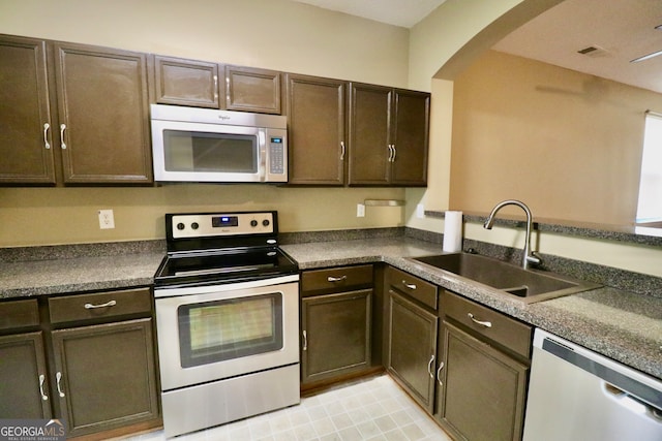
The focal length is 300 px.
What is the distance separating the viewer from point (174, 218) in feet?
6.38

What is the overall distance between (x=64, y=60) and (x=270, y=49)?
1.19 metres

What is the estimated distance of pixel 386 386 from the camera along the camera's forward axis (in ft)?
6.86

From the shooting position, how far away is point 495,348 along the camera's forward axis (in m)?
1.27

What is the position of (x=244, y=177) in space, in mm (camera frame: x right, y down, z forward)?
(-523, -263, 1834)

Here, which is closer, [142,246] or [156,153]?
[156,153]

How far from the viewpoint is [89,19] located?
5.84 feet

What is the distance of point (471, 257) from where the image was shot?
1.99 metres

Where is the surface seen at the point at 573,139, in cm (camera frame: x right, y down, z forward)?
(284, -95, 355)

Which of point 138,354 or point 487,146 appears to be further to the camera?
point 487,146

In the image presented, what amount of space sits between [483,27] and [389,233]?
5.30ft

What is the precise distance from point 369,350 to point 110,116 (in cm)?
210

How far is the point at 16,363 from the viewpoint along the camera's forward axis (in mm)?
1388

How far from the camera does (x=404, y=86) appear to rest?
2.62m

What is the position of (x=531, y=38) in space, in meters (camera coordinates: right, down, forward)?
(1.78, -1.62, 2.69)

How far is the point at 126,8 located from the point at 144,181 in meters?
1.08

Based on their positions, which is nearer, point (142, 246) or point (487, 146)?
point (142, 246)

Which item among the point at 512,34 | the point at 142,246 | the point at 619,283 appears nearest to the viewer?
the point at 619,283

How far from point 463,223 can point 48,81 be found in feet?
8.28

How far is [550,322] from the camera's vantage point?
104cm

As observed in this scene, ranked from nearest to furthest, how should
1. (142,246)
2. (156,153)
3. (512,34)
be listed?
(156,153) < (142,246) < (512,34)

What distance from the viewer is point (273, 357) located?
5.81 ft

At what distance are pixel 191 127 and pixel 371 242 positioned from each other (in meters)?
1.51
